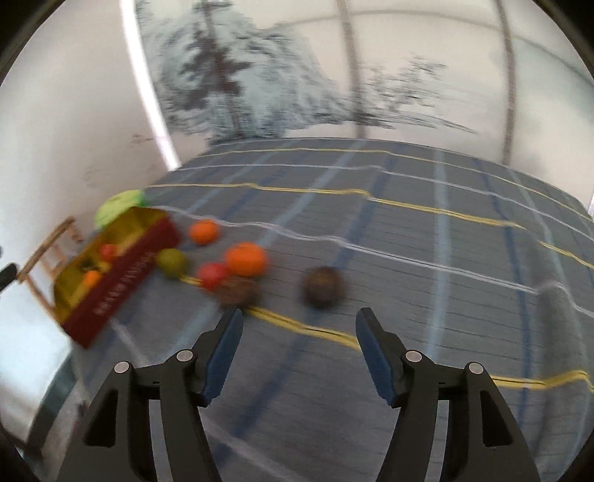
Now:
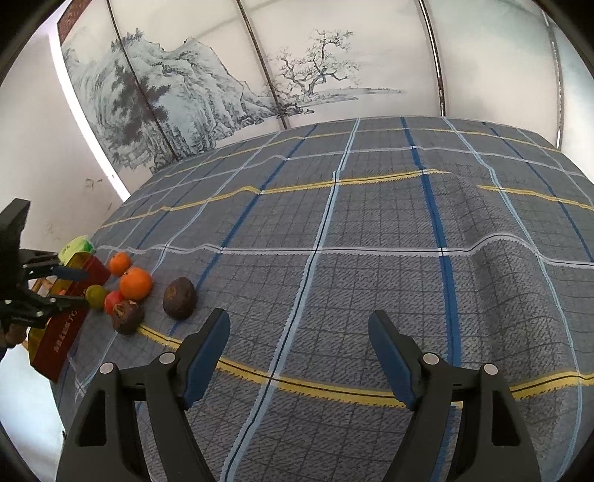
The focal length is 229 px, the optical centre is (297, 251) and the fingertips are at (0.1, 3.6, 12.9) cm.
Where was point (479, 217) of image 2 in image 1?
[542, 268]
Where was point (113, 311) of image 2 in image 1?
[221, 286]
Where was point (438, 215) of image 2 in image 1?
[517, 260]
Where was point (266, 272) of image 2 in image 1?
[406, 277]
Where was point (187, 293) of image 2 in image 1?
[334, 283]
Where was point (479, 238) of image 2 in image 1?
[542, 283]
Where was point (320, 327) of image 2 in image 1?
[456, 328]
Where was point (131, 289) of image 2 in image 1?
[249, 266]
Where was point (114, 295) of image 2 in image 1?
[214, 267]
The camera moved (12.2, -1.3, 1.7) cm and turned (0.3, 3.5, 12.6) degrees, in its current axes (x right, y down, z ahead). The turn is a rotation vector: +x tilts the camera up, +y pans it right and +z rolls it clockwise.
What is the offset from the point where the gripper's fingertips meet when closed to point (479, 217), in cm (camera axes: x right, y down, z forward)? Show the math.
Same point in image 1: (542, 268)
Lens distortion: too large to triangulate
Depth ~ 15.2 cm
Right of the camera ~ 16.0 cm
Down from the camera ~ -2.9 cm
From the fingertips = (right, down, depth) - fingertips = (16.0, -2.9, 15.2) - (0.1, 3.6, 12.9) = (15.9, -6.5, 2.3) cm
Between the fingers? no
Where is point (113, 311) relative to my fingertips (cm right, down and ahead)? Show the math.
Same point in image 1: (221, 286)
Lens distortion: too large to triangulate
Depth ~ 17.6 cm
Right of the camera ~ -19.2 cm
Down from the camera ~ 6.3 cm
From the fingertips = (right, down, depth) - fingertips = (-19.2, 6.3, 17.6) - (0.1, 3.6, 12.9) = (-19.3, 2.7, 4.7) cm
Between the fingers? no
